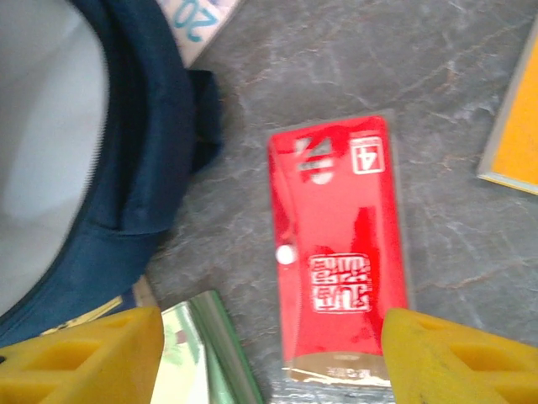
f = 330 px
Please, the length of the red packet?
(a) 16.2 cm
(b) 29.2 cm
a
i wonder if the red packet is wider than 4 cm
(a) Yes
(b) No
a
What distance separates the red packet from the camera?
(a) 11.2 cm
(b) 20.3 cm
b
